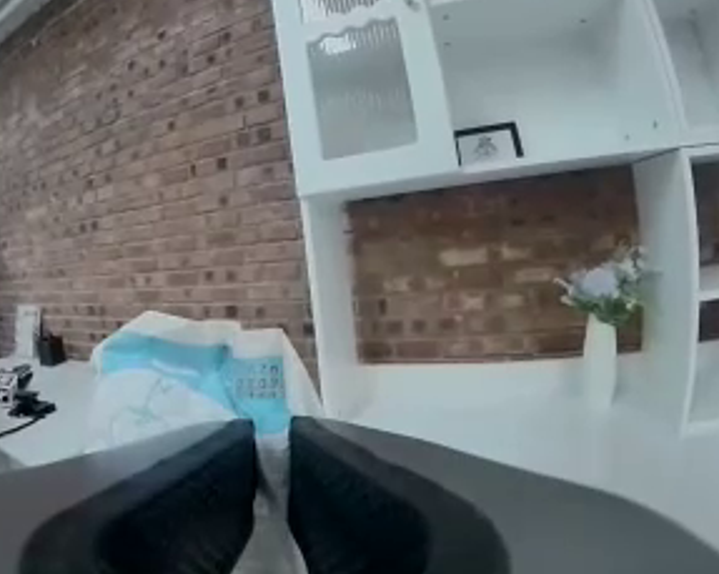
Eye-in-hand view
Question: How far are the spot at <124, 116> and the spot at <259, 126> from each other (mm)?
Answer: 602 mm.

Question: Does the spot at <221, 297> lie beyond 530 mm of the camera? Reply YES or NO.
Answer: YES.

Question: closest to cam between the spot at <311, 78> and the spot at <259, 126>?
Answer: The spot at <311, 78>.

Question: Estimate how far from the lens the spot at <8, 344> is. (Unit: mm)
Answer: 1532 mm.

Question: Kindly provide the distance between the spot at <221, 297> and the spot at <444, 367>. (Unit: mm)
Answer: 693 mm.

Question: Which is further off, the spot at <124, 116> or the spot at <539, 116>?
Answer: The spot at <124, 116>.

Question: What distance is the spot at <444, 367> from the camera at (mm)?
Answer: 954 mm.

